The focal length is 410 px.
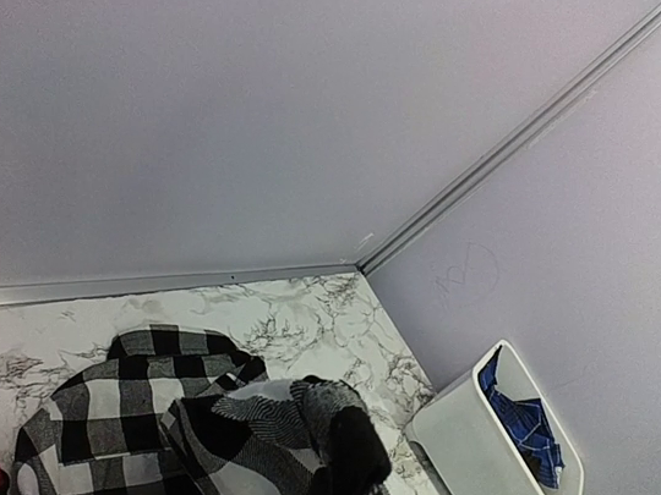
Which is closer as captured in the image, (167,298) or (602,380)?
(167,298)

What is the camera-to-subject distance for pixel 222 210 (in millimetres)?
489

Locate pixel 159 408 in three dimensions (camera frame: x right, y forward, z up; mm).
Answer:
(-183, 390, -169)

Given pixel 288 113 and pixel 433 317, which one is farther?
pixel 433 317

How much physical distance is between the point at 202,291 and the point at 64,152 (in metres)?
0.302

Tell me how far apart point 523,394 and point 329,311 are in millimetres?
429

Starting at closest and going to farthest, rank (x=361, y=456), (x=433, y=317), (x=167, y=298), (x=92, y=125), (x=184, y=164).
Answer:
(x=361, y=456) < (x=92, y=125) < (x=184, y=164) < (x=167, y=298) < (x=433, y=317)

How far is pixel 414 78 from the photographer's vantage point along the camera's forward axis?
18.21 inches

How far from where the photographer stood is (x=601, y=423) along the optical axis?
2.125 feet

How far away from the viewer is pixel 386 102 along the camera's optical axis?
477mm

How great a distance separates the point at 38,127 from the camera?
0.838 feet

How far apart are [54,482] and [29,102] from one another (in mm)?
303

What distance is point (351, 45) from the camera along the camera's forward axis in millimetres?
371

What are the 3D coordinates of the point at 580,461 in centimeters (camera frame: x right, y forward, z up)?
(51.8, 66.4, -43.7)

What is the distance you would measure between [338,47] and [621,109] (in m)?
0.622

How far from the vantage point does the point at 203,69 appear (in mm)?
308

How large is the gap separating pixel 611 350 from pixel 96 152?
860 mm

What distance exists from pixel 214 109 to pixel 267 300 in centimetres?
35.2

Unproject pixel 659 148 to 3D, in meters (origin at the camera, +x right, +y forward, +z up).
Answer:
(0.616, 0.594, 0.198)

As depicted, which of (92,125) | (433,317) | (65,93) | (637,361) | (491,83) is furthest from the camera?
(433,317)

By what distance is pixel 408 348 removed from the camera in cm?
82.7

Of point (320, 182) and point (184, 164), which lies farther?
point (320, 182)

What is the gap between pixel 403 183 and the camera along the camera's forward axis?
701 millimetres
